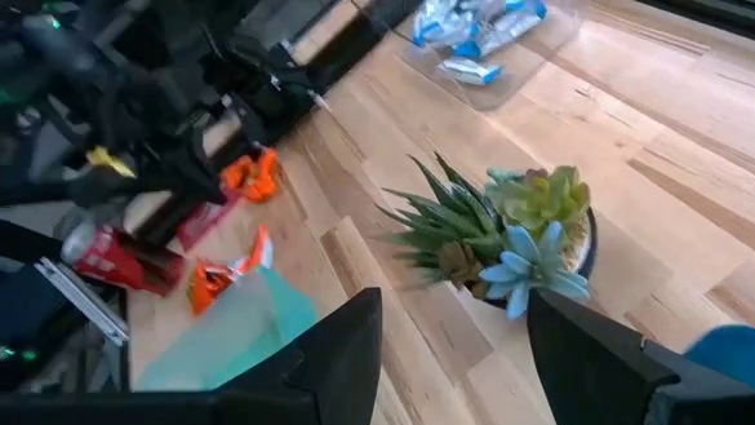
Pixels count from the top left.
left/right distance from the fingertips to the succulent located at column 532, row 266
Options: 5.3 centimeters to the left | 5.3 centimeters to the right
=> 5.3 centimeters to the right
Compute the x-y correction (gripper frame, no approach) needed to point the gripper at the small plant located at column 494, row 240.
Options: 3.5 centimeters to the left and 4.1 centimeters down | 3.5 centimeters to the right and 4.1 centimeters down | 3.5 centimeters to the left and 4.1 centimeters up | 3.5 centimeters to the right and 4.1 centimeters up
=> 3.5 centimeters to the right and 4.1 centimeters down
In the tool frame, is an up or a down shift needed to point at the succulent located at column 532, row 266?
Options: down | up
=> down
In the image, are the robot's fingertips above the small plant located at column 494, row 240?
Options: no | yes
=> no
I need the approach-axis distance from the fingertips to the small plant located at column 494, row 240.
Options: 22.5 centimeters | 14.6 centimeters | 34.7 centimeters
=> 14.6 centimeters
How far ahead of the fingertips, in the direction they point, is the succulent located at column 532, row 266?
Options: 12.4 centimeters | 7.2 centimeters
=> 12.4 centimeters
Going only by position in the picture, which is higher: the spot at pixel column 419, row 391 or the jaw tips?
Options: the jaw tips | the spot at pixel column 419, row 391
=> the jaw tips
